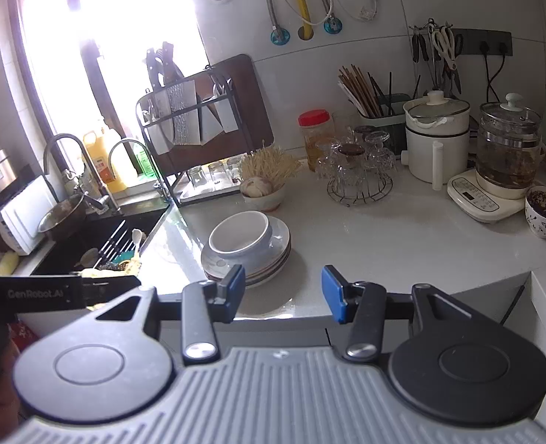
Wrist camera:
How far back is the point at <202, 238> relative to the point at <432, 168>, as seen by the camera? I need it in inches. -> Approximately 4.8 inches
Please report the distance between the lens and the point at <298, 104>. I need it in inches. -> Approximately 30.8 inches
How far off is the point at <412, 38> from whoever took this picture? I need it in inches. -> Approximately 22.2 inches
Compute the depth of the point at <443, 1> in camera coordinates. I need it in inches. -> Approximately 19.5 inches
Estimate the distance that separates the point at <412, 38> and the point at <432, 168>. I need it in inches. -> Approximately 15.0 inches
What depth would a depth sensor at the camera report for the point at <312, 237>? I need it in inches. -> Approximately 22.9 inches
